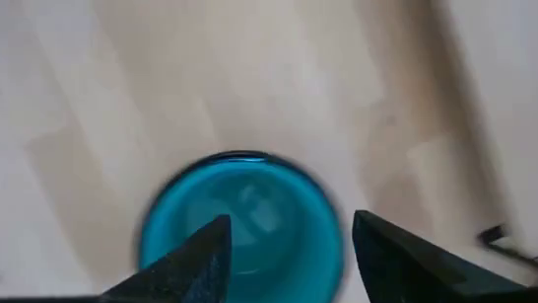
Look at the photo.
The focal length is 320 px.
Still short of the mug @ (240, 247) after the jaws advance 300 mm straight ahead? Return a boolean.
False
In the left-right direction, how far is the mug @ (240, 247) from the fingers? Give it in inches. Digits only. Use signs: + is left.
1.0
